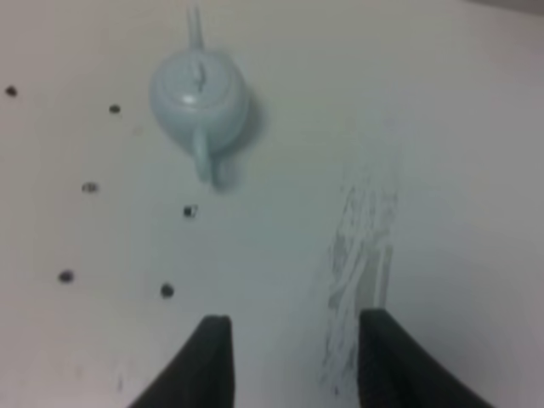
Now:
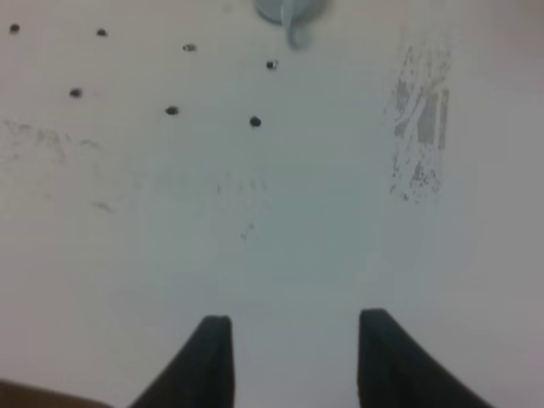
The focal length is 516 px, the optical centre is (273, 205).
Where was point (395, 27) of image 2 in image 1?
[338, 156]
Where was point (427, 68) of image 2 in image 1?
[370, 215]
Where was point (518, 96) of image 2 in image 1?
[469, 255]
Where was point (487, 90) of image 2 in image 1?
[435, 247]
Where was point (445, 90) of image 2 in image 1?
[388, 248]
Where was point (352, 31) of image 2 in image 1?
[288, 162]
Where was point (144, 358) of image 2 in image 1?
out of view
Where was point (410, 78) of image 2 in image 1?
[350, 230]
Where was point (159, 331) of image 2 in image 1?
out of view
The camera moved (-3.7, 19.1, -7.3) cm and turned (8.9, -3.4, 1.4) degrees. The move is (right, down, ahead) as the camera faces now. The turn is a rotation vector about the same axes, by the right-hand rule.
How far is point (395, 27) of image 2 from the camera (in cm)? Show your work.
Same point in image 1: (338, 156)
Lens distortion: small
Corrected for the turn = (338, 156) rotated by (-8.9, 3.4, -1.4) degrees = (369, 234)
Parallax in y = 234 - 27 = 207 px
Pixels from centre = 234 - 205 = 29 px
Depth = (focal length * move down - pixels from centre * move ahead) / parallax = (516 * 19.1 - 29 * (-7.3)) / 207 = (9855.6 - (-211.7)) / 207 = 10067.3 / 207 = 48.6 cm
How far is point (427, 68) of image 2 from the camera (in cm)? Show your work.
Same point in image 1: (370, 215)
Lens distortion: small
Corrected for the turn = (370, 215) rotated by (-8.9, 3.4, -1.4) degrees = (405, 294)
Parallax in y = 294 - 68 = 226 px
Pixels from centre = 294 - 205 = 89 px
Depth = (focal length * move down - pixels from centre * move ahead) / parallax = (516 * 19.1 - 89 * (-7.3)) / 226 = (9855.6 - (-649.7)) / 226 = 10505.3 / 226 = 46.5 cm
